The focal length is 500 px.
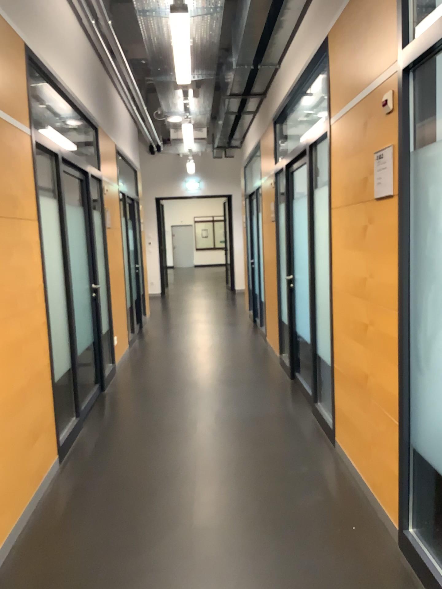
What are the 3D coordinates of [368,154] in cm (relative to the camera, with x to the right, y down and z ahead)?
(69, -66, 235)

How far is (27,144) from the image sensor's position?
8.68ft

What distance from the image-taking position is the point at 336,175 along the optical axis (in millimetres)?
2930

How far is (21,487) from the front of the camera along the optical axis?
2492 millimetres

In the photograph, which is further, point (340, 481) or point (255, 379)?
point (255, 379)

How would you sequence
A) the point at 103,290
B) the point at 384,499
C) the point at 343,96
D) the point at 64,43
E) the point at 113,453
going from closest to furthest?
the point at 384,499 < the point at 343,96 < the point at 113,453 < the point at 64,43 < the point at 103,290

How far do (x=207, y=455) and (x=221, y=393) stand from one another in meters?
1.26

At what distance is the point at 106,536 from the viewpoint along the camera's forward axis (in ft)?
7.87

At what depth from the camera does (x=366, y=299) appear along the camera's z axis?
252 cm

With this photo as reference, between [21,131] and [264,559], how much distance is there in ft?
7.96

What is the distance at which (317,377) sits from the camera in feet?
13.8

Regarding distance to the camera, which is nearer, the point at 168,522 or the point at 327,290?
the point at 168,522

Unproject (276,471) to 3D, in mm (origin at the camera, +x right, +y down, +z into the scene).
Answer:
(326, 1075, 2975)

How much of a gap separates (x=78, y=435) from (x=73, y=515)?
1084mm

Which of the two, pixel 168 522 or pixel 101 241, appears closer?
pixel 168 522

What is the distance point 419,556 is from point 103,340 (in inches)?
139

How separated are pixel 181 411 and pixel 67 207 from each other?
1886 mm

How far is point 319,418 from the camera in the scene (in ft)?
12.1

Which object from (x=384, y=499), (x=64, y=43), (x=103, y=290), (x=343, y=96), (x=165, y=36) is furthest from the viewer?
(x=103, y=290)

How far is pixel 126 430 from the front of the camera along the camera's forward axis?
371 cm

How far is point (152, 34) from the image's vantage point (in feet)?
14.5

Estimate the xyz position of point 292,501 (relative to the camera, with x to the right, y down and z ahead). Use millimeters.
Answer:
(375, 1113, 2639)

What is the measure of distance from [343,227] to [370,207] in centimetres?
50
